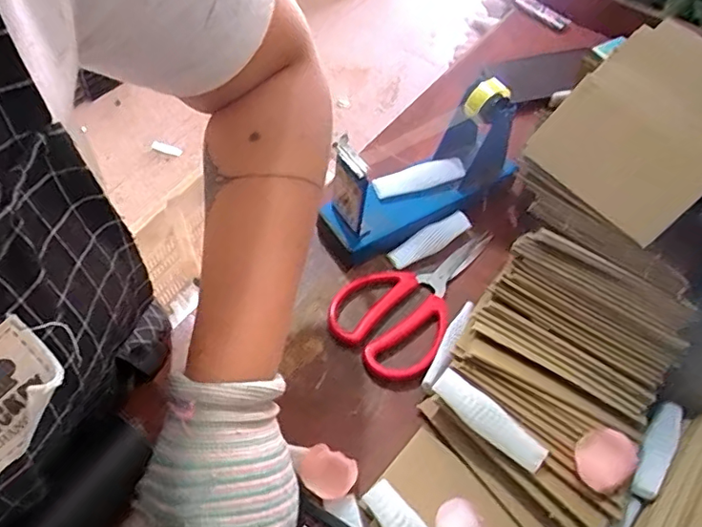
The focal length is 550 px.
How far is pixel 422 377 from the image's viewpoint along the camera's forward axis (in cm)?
44.8

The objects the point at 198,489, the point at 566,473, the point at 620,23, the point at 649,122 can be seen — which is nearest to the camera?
the point at 198,489

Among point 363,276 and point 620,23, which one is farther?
point 620,23

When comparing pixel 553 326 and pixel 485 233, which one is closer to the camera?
pixel 553 326

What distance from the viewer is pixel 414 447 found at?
1.449ft

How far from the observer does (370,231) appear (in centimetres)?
51.2

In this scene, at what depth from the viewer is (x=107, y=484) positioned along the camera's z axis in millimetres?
274

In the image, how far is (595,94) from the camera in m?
0.531

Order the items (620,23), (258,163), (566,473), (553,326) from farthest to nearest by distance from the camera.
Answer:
(620,23)
(553,326)
(566,473)
(258,163)

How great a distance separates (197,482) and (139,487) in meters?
0.035

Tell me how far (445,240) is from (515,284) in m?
0.093

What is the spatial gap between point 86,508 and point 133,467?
0.099ft

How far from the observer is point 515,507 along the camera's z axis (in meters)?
0.410

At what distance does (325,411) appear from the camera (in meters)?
0.451

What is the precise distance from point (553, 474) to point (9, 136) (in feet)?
1.309

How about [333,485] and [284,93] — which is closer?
[284,93]

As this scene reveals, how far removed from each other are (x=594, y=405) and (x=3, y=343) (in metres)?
0.397

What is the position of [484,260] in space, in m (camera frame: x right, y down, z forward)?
(0.127, -0.003, 0.538)

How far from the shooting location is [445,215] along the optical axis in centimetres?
54.1

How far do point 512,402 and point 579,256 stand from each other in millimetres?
144

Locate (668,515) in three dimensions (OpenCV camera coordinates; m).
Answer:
(0.214, 0.170, 0.388)

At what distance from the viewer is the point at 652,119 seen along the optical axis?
19.86 inches

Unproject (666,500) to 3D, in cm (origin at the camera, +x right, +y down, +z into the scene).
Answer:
(21.7, 16.4, 39.5)
